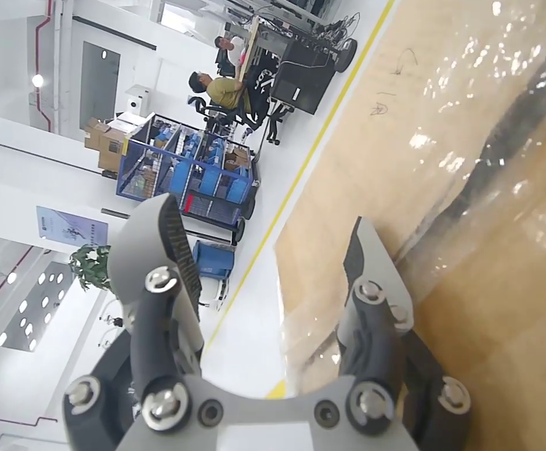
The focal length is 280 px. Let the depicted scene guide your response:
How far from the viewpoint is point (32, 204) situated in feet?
10.69

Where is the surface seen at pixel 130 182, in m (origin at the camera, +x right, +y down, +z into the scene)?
(-1.796, -0.545, 3.471)

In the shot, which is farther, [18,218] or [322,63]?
[18,218]

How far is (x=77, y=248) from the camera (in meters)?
3.55

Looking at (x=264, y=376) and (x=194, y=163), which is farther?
(x=194, y=163)

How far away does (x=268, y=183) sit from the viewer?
333.9 cm

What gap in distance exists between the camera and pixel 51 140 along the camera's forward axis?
3699 millimetres

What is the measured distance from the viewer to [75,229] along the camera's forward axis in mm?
3434

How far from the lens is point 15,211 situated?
328.2cm

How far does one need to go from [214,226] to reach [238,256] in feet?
1.72

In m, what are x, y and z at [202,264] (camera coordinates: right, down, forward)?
(-0.935, 0.515, 3.671)

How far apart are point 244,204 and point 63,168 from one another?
2402 mm

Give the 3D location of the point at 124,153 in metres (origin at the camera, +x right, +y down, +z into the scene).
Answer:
(-1.756, -0.852, 3.231)

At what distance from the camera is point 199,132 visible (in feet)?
13.72

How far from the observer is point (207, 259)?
3.68m

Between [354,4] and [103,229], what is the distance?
3.65m

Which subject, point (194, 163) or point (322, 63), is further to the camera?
point (194, 163)

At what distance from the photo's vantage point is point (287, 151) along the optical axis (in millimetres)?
3013

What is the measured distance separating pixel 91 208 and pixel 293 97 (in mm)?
2713

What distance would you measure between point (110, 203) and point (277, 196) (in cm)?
214.1

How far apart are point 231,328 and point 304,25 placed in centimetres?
351.5
